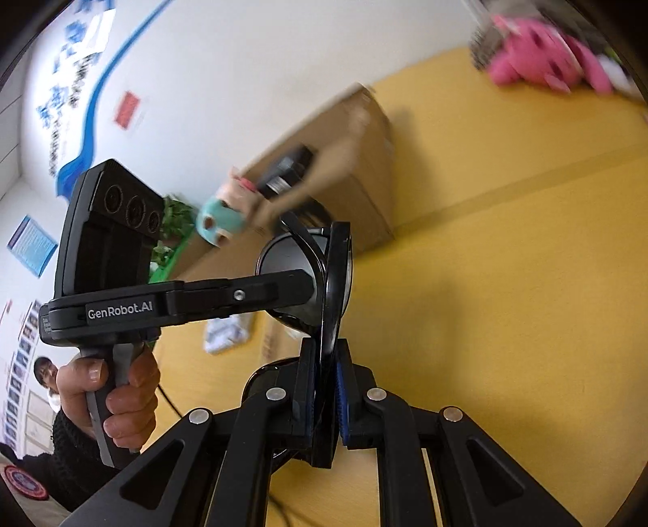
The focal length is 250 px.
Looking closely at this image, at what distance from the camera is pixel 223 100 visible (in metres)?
0.78

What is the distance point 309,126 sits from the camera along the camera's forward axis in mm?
465

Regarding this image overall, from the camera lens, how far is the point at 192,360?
390mm

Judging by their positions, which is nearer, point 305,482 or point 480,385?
point 480,385

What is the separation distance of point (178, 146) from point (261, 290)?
1.30 meters

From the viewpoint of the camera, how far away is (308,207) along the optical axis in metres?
0.21

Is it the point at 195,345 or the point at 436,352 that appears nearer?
the point at 436,352

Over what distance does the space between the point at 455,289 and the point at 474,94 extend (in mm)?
387

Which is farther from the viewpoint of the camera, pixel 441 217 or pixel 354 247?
pixel 354 247

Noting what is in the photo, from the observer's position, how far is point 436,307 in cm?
16.9

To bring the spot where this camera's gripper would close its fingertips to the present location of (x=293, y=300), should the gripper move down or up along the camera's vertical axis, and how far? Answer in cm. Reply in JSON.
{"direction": "up", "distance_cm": 2.7}

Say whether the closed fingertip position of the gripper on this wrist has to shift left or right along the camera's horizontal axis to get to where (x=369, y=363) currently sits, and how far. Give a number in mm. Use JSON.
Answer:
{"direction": "right", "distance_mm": 38}

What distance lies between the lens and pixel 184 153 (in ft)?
3.33

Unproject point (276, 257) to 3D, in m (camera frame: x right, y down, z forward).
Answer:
(-0.022, -0.012, 0.130)

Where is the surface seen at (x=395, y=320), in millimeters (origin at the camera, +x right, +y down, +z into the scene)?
(61, 32, 187)

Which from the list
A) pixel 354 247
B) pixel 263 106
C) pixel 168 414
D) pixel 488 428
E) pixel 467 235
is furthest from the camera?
pixel 263 106

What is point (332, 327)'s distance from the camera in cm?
10.4

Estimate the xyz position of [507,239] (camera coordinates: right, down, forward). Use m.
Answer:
(0.148, -0.032, 0.152)

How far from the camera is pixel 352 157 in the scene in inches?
7.42

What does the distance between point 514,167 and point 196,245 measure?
23.35 inches

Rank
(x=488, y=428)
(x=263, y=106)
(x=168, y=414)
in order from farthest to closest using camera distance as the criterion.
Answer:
(x=263, y=106) > (x=168, y=414) > (x=488, y=428)

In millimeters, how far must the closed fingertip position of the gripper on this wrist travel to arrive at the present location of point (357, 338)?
80

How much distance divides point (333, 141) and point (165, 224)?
113.4cm

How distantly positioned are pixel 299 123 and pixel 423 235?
2.987 ft

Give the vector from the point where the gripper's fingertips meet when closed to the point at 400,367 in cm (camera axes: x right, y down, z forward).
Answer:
(5.8, 2.6, 3.4)

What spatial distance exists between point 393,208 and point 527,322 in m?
0.18

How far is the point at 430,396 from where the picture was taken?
13.7 centimetres
